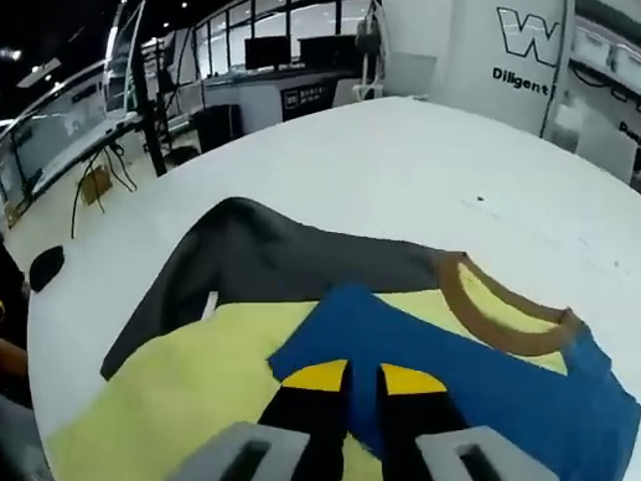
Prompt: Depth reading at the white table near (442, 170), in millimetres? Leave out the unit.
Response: 353

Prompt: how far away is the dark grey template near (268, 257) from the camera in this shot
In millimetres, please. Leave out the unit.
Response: 227

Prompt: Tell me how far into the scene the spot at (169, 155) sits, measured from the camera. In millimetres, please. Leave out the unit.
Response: 2835

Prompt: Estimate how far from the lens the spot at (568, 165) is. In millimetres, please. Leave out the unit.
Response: 410

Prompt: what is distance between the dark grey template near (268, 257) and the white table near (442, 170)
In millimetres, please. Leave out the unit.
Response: 285

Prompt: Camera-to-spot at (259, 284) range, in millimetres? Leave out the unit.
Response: 204

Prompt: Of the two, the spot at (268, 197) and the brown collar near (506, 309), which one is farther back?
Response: spot at (268, 197)

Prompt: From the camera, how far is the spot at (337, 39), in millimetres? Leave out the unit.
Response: 2432

